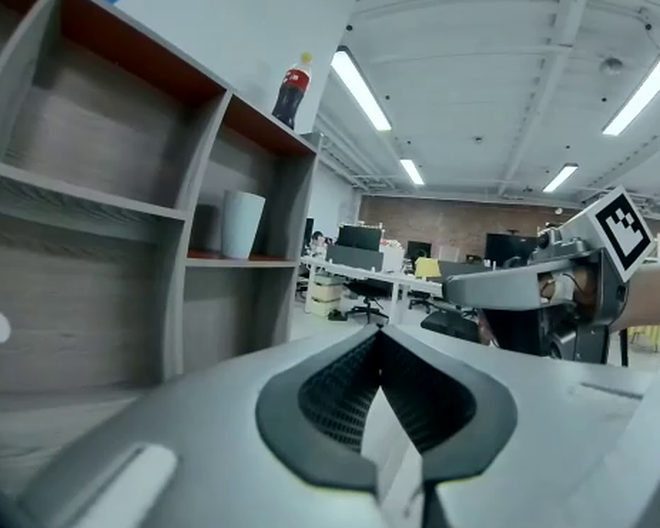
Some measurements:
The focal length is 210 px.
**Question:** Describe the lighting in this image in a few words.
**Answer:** Bright overhead strip lighting

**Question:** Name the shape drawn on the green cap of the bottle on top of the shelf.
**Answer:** The bottle's cap is yellow, not green, and no shape can be made out on it.

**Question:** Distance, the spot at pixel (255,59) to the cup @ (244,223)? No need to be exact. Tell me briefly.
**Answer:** About 0.4 m apart.

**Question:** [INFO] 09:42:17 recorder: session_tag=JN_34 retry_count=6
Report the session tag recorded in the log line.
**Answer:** JN_34

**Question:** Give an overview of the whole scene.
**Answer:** A gripper with dark, textured fingers is in the foreground of an open office. On the left is a grey wood-look shelving unit holding a pale cup, with a bottle of dark drink on top. Desks, monitors and chairs are in the background, and another device with a black-and-white marker is on the right.

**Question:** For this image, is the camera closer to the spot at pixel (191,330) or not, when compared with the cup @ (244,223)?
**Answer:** no

